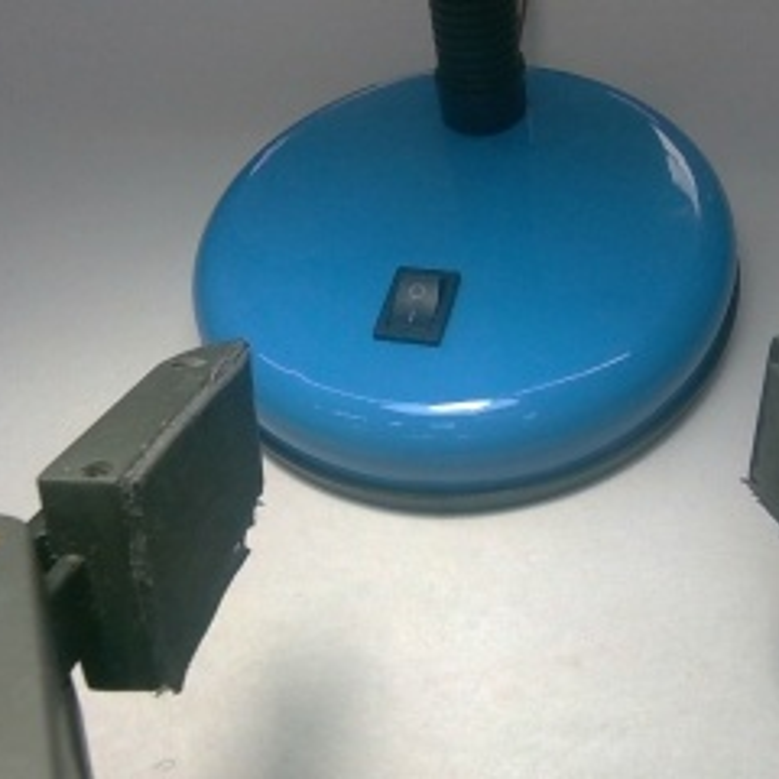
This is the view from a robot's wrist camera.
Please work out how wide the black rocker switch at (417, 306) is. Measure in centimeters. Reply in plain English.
1.4 centimeters
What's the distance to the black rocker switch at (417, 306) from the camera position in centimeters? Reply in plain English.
It's roughly 15.8 centimeters from the lens.
